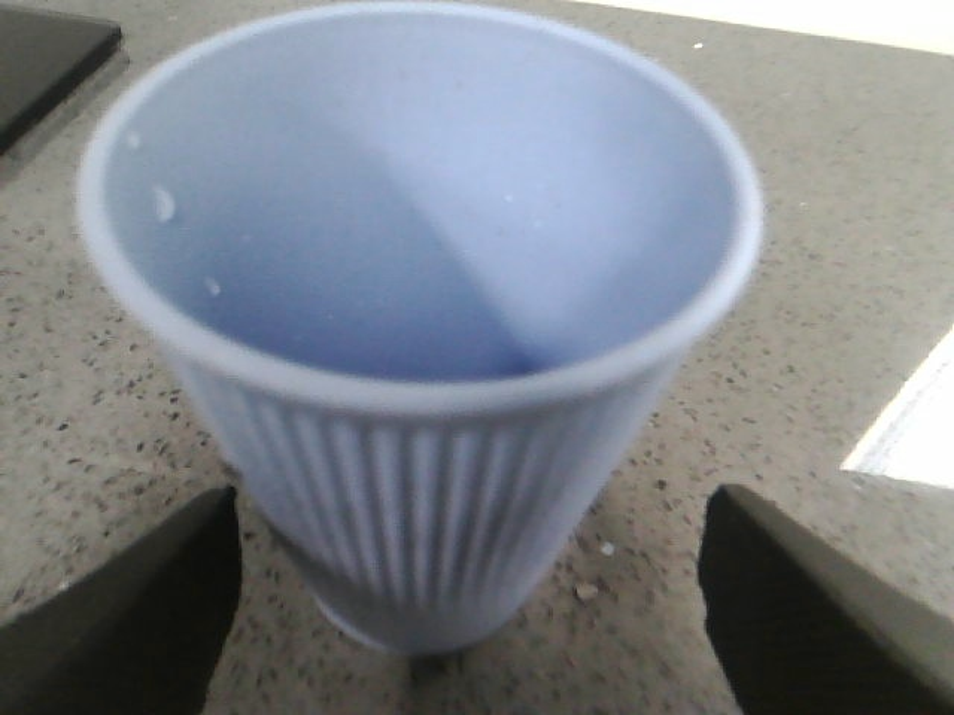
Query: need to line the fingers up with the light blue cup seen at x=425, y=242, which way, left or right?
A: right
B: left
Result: B: left
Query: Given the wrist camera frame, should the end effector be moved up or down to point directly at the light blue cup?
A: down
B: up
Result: B: up
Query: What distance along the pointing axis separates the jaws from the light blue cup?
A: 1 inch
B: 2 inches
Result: B: 2 inches
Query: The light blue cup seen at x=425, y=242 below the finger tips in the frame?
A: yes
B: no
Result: B: no
